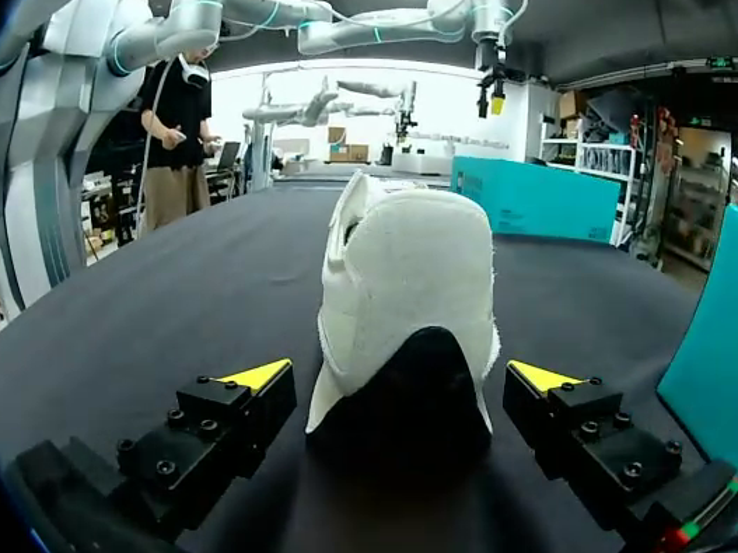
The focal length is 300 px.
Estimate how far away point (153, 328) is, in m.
0.177
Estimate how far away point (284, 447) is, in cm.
11.4
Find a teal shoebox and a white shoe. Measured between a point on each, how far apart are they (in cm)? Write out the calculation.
Teal shoebox: pixel (537, 200), depth ~ 49.2 cm
White shoe: pixel (409, 272), depth ~ 8.7 cm
Gap across the image ~ 26.9 cm
Depth gap = 49.2 - 8.7 = 40.5 cm
Distance = sqrt(gap across the image**2 + depth gap**2) = sqrt(26.9**2 + 40.5**2) = 48.6 cm
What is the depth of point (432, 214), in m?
0.085
